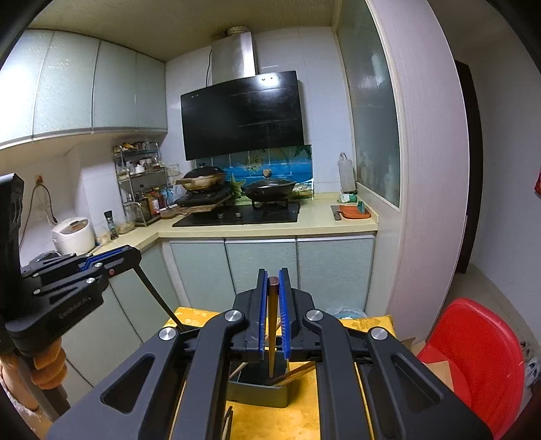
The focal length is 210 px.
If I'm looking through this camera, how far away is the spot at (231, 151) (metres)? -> Roughly 1.314 m from the viewpoint.
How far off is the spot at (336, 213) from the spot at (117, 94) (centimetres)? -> Around 155.5 cm, point to point.
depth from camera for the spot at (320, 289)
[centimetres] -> It's roughly 104.7 cm from the lens.
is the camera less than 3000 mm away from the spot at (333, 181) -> Yes.
